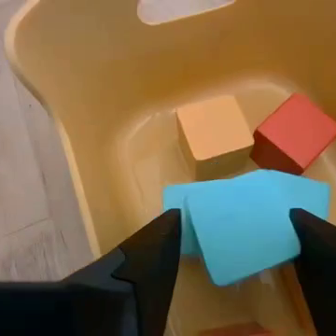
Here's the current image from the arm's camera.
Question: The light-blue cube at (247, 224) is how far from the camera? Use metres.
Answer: 0.097 meters

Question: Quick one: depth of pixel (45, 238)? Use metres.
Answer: 0.160 meters

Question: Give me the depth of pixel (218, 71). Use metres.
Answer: 0.166 meters

